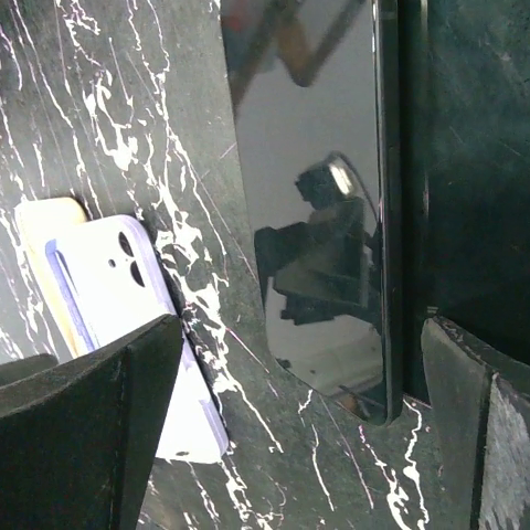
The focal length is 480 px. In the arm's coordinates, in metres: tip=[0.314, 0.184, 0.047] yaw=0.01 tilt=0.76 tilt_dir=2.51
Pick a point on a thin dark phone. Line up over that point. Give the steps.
Thin dark phone: at (309, 50)
Spot straight below the gripper: (338, 300)
Gap right in the picture ≈ -0.011 m
Gap up in the picture ≈ 0.078 m
Picture right, in the arm's axes = (cos(yaw), sin(yaw)) = (cos(0.01), sin(0.01)) = (1.000, 0.010)
Picture up, in the arm's axes = (-sin(yaw), cos(yaw)) = (-0.010, 1.000)
Move = gap right × picture right + gap up × picture up = -0.011 × (1.000, 0.010) + 0.078 × (-0.010, 1.000) = (-0.012, 0.078) m
New position = tip + move = (0.314, 0.184) + (-0.012, 0.078) = (0.302, 0.262) m
Length of the move = √((-0.012)² + 0.078²) = 0.079 m
Already lined up (within 0.02 m)? 0.079 ≥ 0.02, so no
